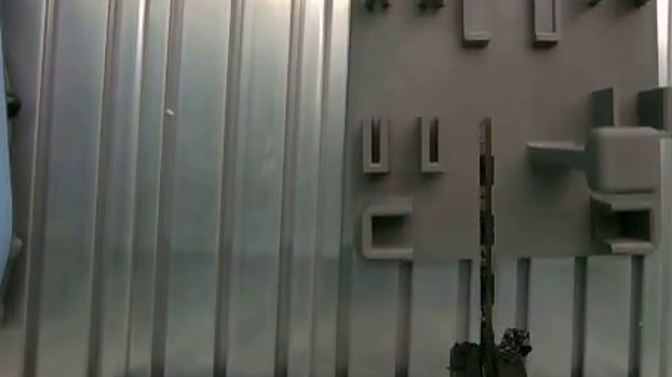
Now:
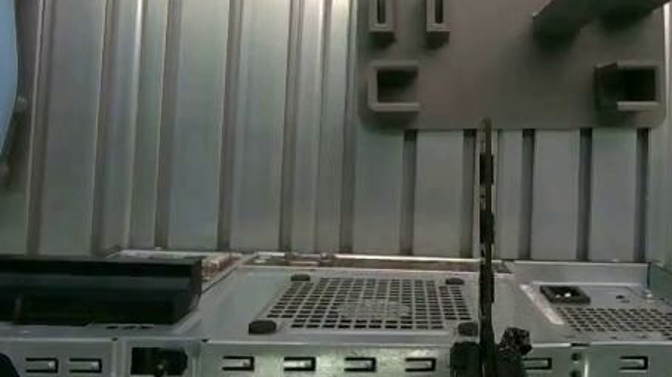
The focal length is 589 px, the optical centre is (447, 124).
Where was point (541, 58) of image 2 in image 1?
[536, 187]
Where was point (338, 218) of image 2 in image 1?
[333, 346]
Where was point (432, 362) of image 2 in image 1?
out of view
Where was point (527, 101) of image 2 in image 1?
[522, 229]
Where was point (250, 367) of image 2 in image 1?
out of view
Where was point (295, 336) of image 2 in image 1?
out of view
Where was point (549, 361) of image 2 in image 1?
out of view
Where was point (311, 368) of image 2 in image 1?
out of view
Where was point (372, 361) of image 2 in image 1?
out of view
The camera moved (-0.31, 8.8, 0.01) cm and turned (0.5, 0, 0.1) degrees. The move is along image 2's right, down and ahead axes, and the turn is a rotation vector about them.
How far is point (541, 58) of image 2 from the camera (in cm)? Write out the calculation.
Match in image 1: (536, 187)
Lens distortion: small
With the camera's turn undone = (536, 187) rotated by (-0.5, 0, -0.1) degrees = (536, 192)
Shift in y = 192 - 58 = 134 px
Pixels from centre = 192 - 124 = 68 px
Depth = (focal length * move down - pixels from centre * move ahead) / shift = (589 * 8.8 - 68 * 0.01) / 134 = (5183.2 - 0.68) / 134 = 5182.52 / 134 = 38.7 cm
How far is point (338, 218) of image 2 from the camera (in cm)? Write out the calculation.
Match in image 1: (333, 346)
Lens distortion: small
With the camera's turn undone = (333, 346) rotated by (-0.5, 0, -0.1) degrees = (333, 352)
Shift in y = 352 - 218 = 134 px
Pixels from centre = 352 - 124 = 228 px
Depth = (focal length * move down - pixels from centre * move ahead) / shift = (589 * 8.8 - 228 * 0.01) / 134 = (5183.2 - 2.28) / 134 = 5180.92 / 134 = 38.7 cm
